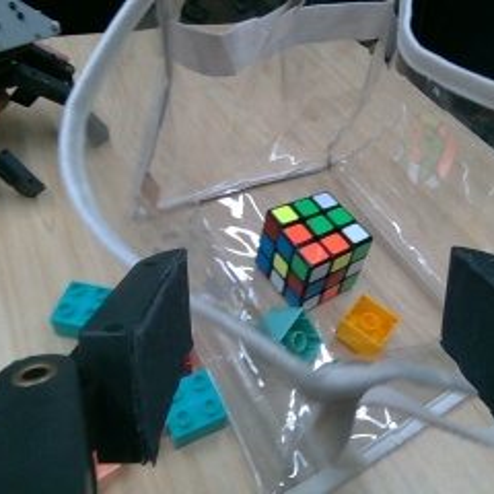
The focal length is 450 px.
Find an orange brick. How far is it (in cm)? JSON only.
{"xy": [367, 326], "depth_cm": 30.6}
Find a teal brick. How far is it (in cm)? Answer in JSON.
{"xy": [293, 332], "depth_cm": 28.9}
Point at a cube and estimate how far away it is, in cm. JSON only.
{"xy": [311, 250], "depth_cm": 29.2}
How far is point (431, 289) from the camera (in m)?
0.361
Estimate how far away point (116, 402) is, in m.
0.068
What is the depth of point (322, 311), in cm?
33.0
